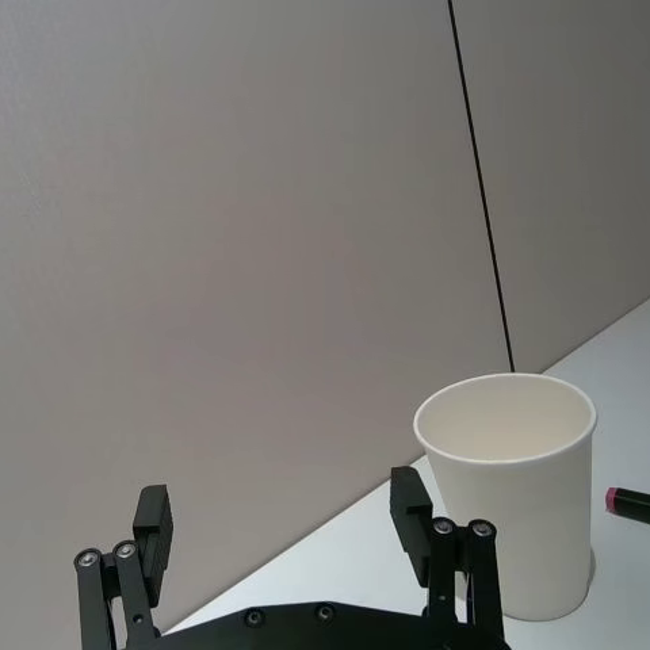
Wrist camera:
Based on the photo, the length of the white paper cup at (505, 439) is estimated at thirteen centimetres.
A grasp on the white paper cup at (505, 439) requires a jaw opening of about seven centimetres.
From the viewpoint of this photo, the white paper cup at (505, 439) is thirty-two centimetres away.
